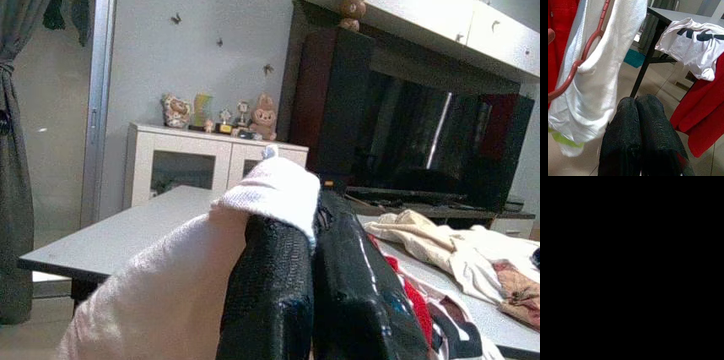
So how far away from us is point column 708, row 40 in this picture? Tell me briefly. About 42.8 centimetres.
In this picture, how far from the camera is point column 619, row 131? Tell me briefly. Estimated at 6.2 centimetres.
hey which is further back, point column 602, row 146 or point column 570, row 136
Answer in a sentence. Point column 570, row 136 is deeper.
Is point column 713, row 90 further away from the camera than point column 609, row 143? yep
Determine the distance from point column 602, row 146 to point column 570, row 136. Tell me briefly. roughly 30.6 centimetres
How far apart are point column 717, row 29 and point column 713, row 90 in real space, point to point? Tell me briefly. roughly 26.5 centimetres
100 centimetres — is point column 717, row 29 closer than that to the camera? yep
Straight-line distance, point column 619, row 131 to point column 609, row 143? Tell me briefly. ~0.6 centimetres
